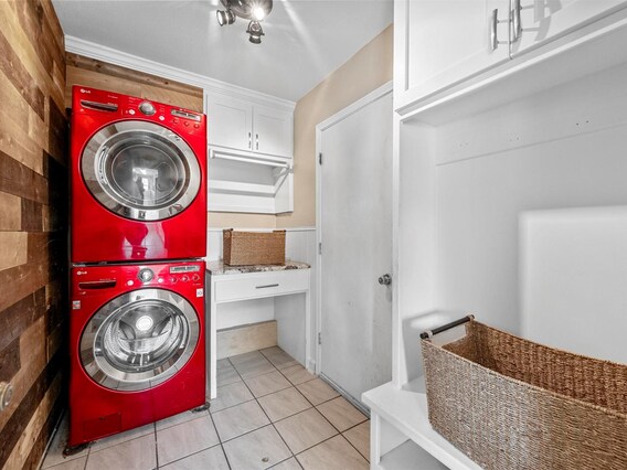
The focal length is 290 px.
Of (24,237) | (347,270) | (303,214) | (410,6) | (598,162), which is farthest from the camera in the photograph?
(303,214)

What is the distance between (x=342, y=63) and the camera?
82.2 inches

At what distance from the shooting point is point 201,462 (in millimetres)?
1474

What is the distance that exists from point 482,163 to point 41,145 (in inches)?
78.4

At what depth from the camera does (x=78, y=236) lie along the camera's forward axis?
1.61m

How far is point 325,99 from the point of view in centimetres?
231

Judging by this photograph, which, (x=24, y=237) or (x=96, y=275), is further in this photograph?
(x=96, y=275)

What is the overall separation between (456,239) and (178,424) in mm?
1881

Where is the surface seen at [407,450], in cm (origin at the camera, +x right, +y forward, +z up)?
(35, 105, -80)

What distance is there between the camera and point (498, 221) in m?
1.05

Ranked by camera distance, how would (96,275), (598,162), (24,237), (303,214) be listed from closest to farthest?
(598,162)
(24,237)
(96,275)
(303,214)

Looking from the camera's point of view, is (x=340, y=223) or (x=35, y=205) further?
(x=340, y=223)

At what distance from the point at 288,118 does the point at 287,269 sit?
1.46 metres

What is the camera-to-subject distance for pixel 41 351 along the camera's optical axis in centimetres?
146

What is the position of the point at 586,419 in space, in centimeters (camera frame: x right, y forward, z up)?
(54, 54, -37)

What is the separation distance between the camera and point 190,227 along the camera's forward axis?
187 centimetres

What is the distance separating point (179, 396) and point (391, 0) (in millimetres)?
2573

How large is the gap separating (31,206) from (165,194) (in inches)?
23.6

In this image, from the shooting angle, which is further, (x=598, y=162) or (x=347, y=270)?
(x=347, y=270)

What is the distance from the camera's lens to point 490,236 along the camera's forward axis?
1.07 metres

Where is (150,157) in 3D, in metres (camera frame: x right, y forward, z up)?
(-0.97, 1.80, 0.47)

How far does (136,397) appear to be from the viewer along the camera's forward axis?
5.55 feet

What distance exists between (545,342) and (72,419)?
86.3 inches
